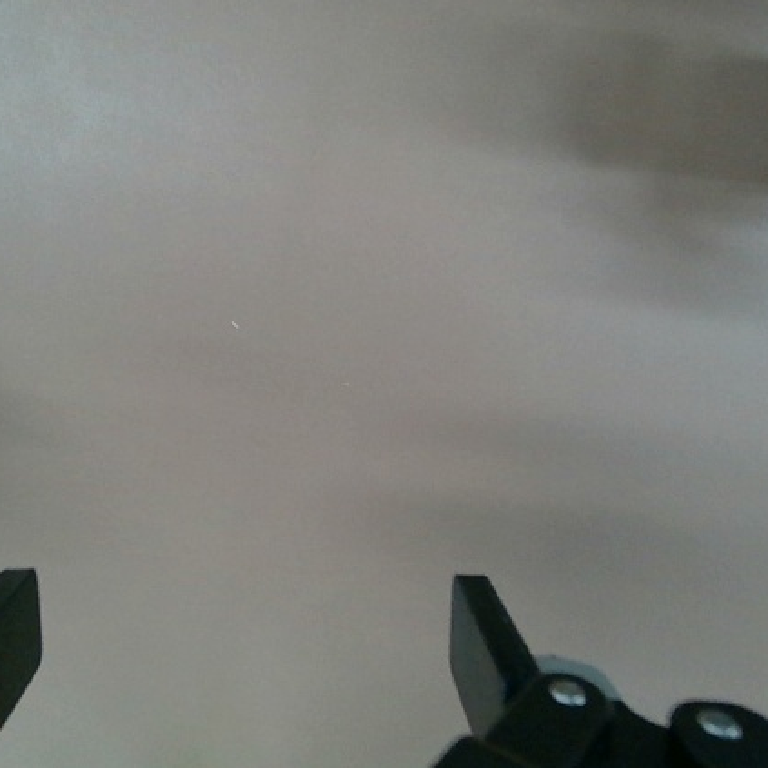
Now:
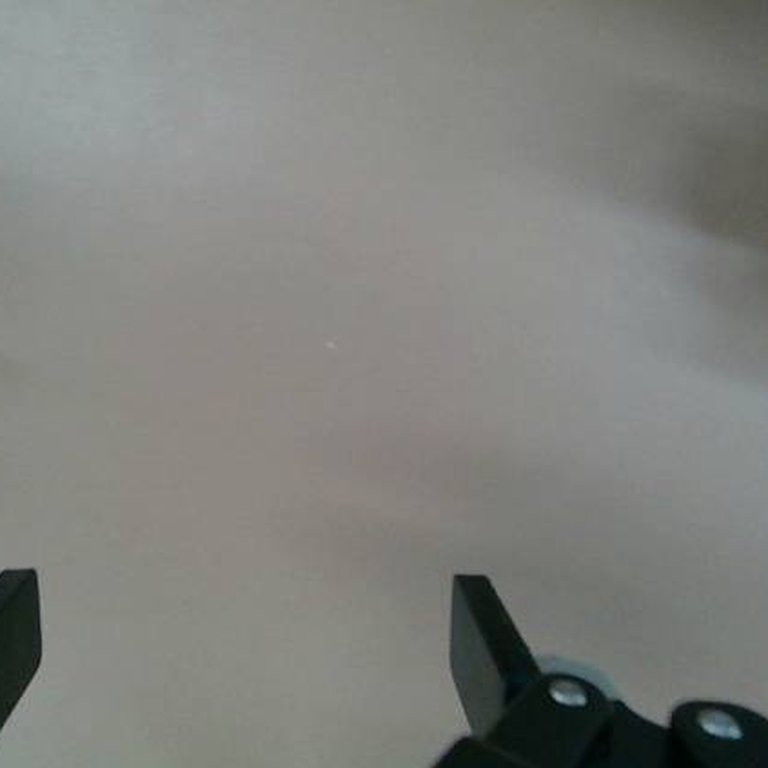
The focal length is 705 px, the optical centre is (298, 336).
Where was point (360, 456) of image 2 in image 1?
[280, 431]
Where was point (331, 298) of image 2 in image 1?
[228, 279]
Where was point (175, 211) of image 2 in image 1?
[62, 213]
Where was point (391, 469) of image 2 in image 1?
[312, 440]
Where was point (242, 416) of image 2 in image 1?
[159, 406]
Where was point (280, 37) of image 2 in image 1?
[139, 26]
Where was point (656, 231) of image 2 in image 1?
[540, 169]
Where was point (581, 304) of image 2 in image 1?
[477, 251]
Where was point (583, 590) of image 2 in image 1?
[521, 536]
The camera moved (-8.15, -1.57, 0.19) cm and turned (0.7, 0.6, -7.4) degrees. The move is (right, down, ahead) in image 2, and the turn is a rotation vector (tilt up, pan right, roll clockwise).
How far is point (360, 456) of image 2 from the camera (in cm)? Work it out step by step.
In image 1: (280, 431)
Lens distortion: small
With the camera's turn undone = (280, 431) rotated by (-0.7, -0.6, 7.4) degrees = (260, 436)
Shift in x = 260 - 360 = -100 px
Pixels from centre = 260 - 298 = -38 px
Depth = (focal length × move right - pixels from centre × move ahead) / shift = (705 × (-8.15) - (-38) × 0.19) / (-100) = (-5745.75 - (-7.22)) / (-100) = -5738.53 / (-100) = 57.4 cm
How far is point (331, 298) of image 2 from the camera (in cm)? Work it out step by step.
In image 1: (228, 279)
Lens distortion: small
With the camera's turn undone = (228, 279) rotated by (-0.7, -0.6, 7.4) degrees = (228, 279)
Shift in x = 228 - 331 = -103 px
Pixels from centre = 228 - 298 = -70 px
Depth = (focal length × move right - pixels from centre × move ahead) / shift = (705 × (-8.15) - (-70) × 0.19) / (-103) = (-5745.75 - (-13.3)) / (-103) = -5732.45 / (-103) = 55.7 cm
